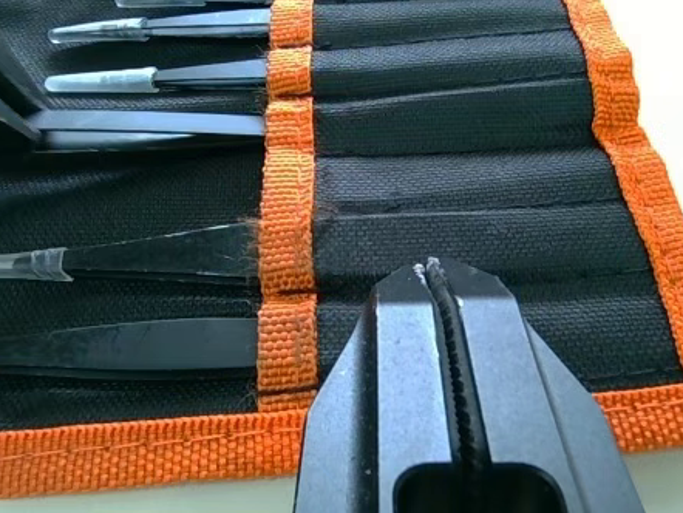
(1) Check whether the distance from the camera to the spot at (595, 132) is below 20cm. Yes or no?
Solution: yes
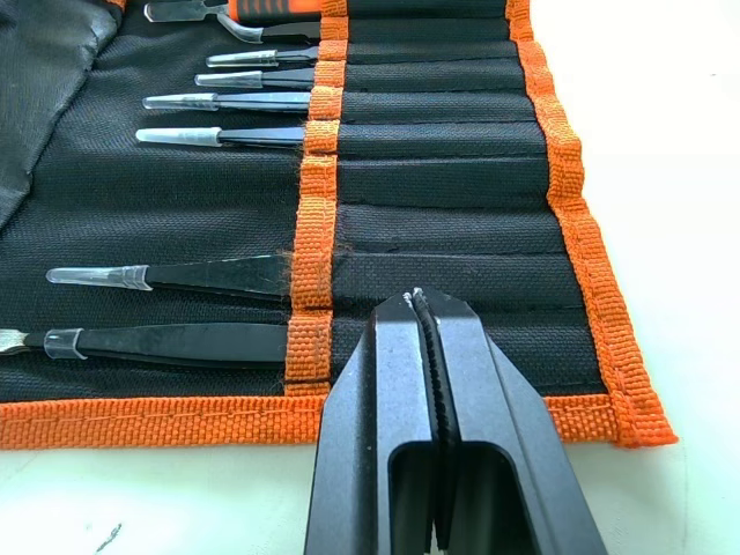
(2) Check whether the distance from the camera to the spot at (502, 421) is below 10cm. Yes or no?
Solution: yes
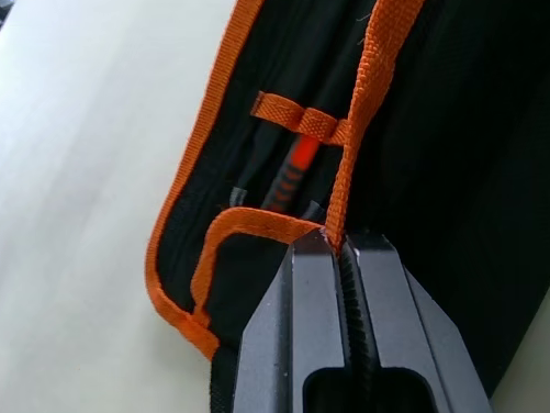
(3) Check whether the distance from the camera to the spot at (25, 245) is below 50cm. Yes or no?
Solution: yes
